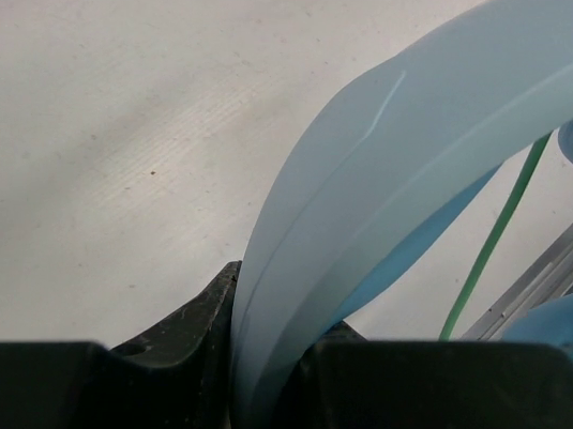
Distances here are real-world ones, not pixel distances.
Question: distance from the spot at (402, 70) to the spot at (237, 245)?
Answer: Going straight from the spot at (402, 70) to the spot at (237, 245) covers 23.4 cm.

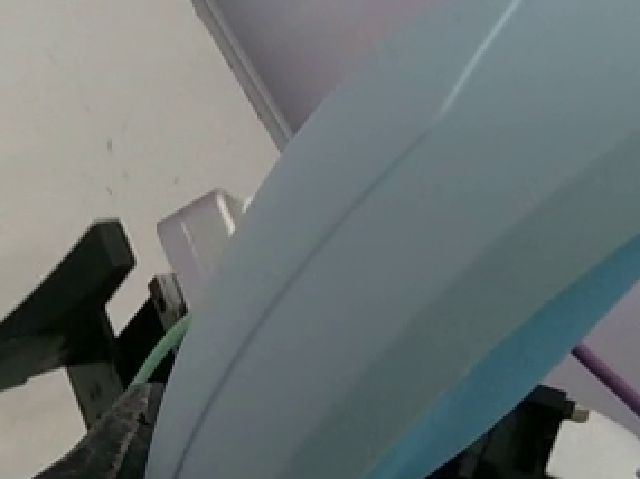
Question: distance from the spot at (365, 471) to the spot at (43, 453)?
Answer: Going straight from the spot at (365, 471) to the spot at (43, 453) covers 50.8 cm.

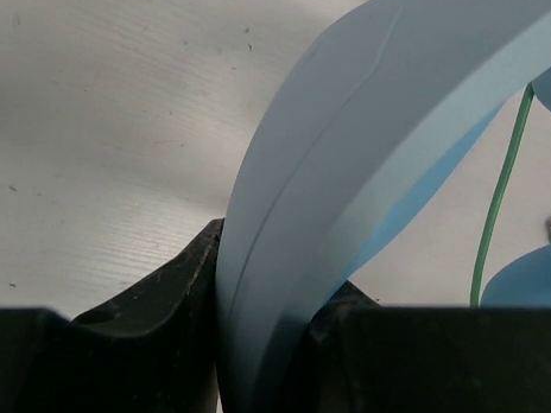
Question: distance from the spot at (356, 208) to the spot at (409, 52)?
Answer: Going straight from the spot at (356, 208) to the spot at (409, 52) covers 2.4 cm.

